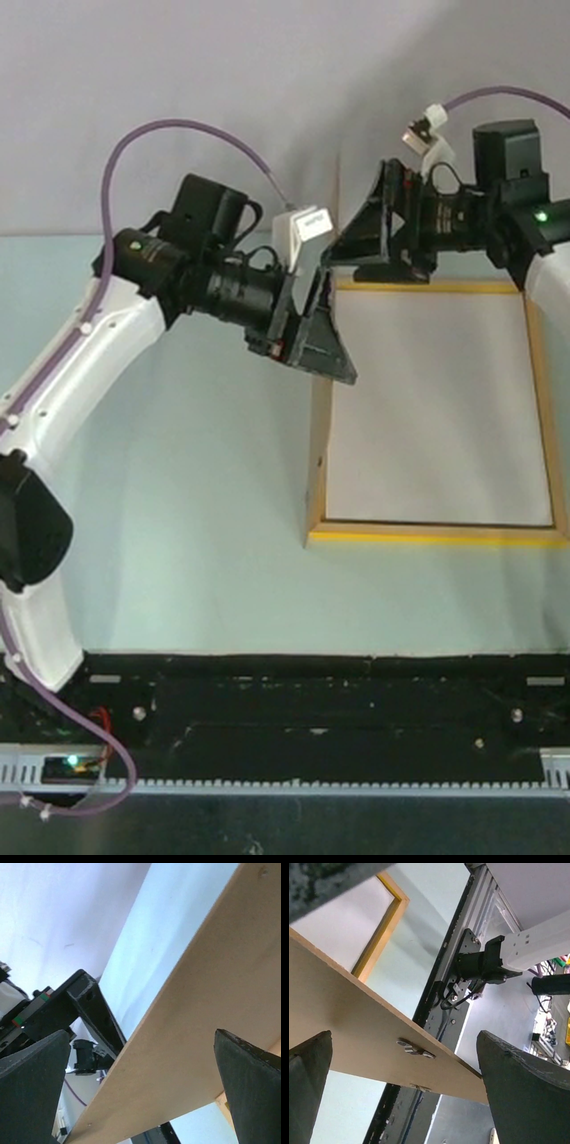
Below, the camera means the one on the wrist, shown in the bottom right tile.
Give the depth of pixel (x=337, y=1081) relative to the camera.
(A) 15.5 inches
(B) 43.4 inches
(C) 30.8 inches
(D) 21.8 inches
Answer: (A) 15.5 inches
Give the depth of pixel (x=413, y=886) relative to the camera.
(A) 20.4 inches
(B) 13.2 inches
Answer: (A) 20.4 inches
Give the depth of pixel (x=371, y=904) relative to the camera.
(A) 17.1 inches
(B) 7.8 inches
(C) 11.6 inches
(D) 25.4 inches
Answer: (A) 17.1 inches
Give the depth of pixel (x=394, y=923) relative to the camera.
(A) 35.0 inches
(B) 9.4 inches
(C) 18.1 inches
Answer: (C) 18.1 inches
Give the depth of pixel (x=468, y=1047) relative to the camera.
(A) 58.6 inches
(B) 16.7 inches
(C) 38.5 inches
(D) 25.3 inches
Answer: (D) 25.3 inches
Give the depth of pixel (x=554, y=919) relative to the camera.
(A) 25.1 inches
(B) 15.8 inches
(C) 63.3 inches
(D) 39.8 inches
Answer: (B) 15.8 inches
